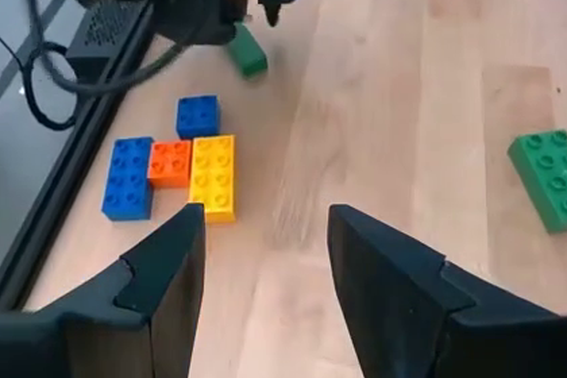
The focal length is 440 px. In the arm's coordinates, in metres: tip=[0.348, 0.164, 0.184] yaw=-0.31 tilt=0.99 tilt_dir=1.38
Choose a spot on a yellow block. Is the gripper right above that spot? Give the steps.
Yellow block: at (212, 182)
Where the gripper would land: (303, 370)
Offset right in the image ≈ -0.052 m
Offset up in the image ≈ 0.121 m
Image right, in the arm's axes = (cos(yaw), sin(yaw)) = (cos(-0.31), sin(-0.31)) = (0.952, -0.305)
Image up, in the arm's axes = (-sin(yaw), cos(yaw)) = (0.305, 0.952)
Move = offset right * image right + offset up * image up = -0.052 * (0.952, -0.305) + 0.121 * (0.305, 0.952) = (-0.013, 0.131) m
New position = tip + move = (0.348, 0.164) + (-0.013, 0.131) = (0.335, 0.295) m
Length of the move = sqrt((-0.013)^2 + 0.131^2) = 0.132 m
Lined up (within 0.02 m)? 0.132 >= 0.02, so no
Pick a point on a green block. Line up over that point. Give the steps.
Green block: at (245, 49)
Where the gripper would land: (303, 370)
Offset right in the image ≈ -0.025 m
Offset up in the image ≈ 0.255 m
Image right, in the arm's axes = (cos(yaw), sin(yaw)) = (cos(-0.31), sin(-0.31)) = (0.952, -0.305)
Image up, in the arm's axes = (-sin(yaw), cos(yaw)) = (0.305, 0.952)
Move = offset right * image right + offset up * image up = -0.025 * (0.952, -0.305) + 0.255 * (0.305, 0.952) = (0.054, 0.250) m
New position = tip + move = (0.348, 0.164) + (0.054, 0.250) = (0.402, 0.414) m
Length of the move = sqrt(0.054^2 + 0.250^2) = 0.256 m
Lined up before the move (within 0.02 m)? 0.256 >= 0.02, so no
